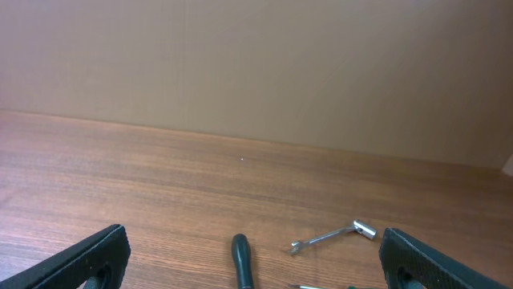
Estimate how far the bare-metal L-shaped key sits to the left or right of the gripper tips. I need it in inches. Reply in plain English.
In the left-right direction, the bare-metal L-shaped key is displaced from the claw by 6 inches right.
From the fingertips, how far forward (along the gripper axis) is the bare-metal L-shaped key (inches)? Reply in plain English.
In the gripper's forward direction, the gap from the tips to the bare-metal L-shaped key measures 9 inches.
